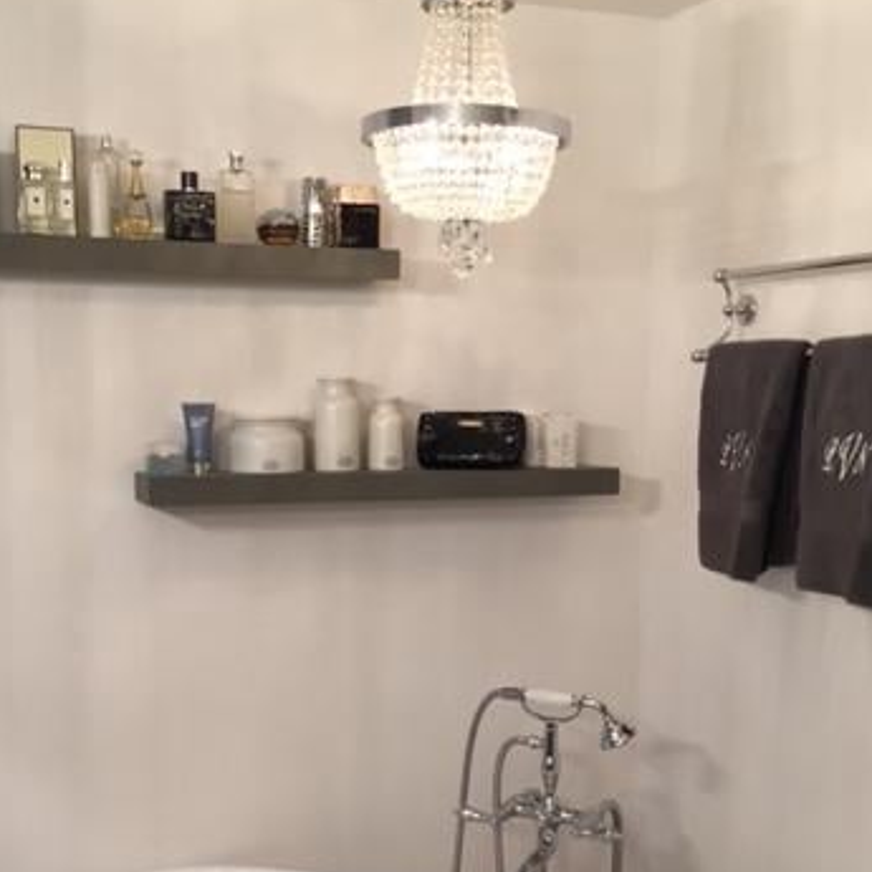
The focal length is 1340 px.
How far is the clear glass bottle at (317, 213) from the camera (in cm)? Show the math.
Endpoints: (318, 177), (317, 248)
Physical size: about 13.8 cm
Size in pixels = sqrt((318 - 317)^2 + (248 - 177)^2) = 71 px
Depth = focal length * physical size / size in pixels = 1340 * 13.8 / 71 = 260.5 cm
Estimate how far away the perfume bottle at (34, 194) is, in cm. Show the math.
Endpoints: (32, 164), (32, 235)
Physical size: about 12.6 cm
Size in pixels = 235 - 164 = 71 px
Depth = focal length * physical size / size in pixels = 1340 * 12.6 / 71 = 237.8 cm
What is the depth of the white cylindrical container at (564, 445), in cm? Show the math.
Endpoints: (560, 413), (561, 469)
Physical size: about 11.7 cm
Size in pixels = sqrt((561 - 560)^2 + (469 - 413)^2) = 56 px
Depth = focal length * physical size / size in pixels = 1340 * 11.7 / 56 = 280.0 cm
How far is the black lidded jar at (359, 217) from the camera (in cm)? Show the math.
Endpoints: (359, 184), (359, 249)
Physical size: about 12.6 cm
Size in pixels = 249 - 184 = 65 px
Depth = focal length * physical size / size in pixels = 1340 * 12.6 / 65 = 259.8 cm
